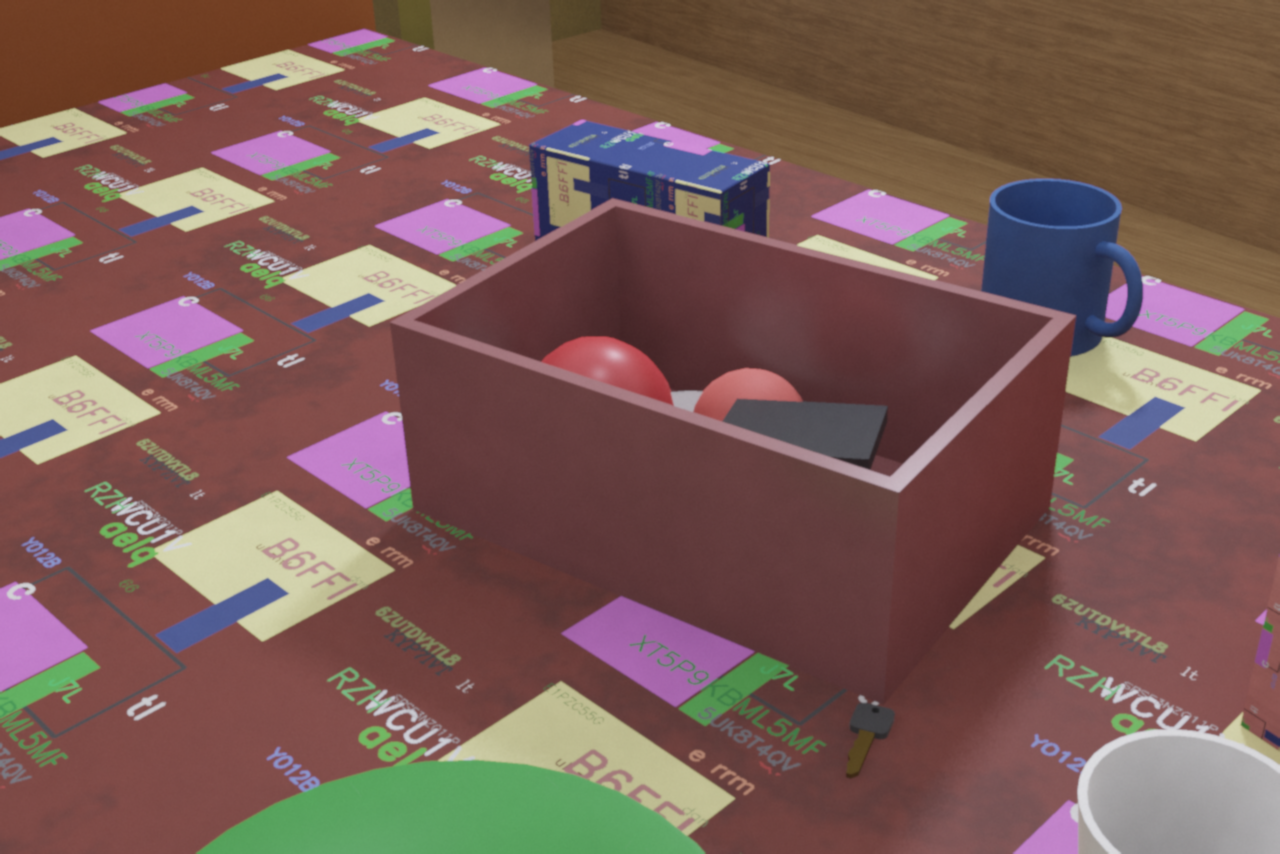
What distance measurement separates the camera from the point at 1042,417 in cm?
80.2

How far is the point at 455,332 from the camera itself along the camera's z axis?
0.85 metres

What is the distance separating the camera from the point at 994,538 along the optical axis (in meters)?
0.79

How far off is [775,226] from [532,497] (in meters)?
0.47

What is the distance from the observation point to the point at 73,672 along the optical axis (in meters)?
0.76

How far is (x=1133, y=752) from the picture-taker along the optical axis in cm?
55.2

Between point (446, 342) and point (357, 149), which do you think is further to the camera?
point (357, 149)

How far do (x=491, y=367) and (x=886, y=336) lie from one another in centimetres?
23.2

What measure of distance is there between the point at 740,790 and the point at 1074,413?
1.281ft

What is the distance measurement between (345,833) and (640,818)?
12.5 centimetres

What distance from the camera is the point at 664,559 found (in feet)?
2.52

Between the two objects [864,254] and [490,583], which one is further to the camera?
[864,254]

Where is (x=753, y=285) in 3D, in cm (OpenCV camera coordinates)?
(6.7, -8.4, 90.6)

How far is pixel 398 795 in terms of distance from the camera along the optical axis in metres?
0.66

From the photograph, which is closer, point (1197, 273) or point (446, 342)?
point (446, 342)

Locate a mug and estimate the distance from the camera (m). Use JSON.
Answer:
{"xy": [1061, 254], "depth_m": 0.971}

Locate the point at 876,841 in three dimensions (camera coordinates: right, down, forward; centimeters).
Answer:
(10.0, 17.6, 65.0)

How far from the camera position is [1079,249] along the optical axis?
0.97 m
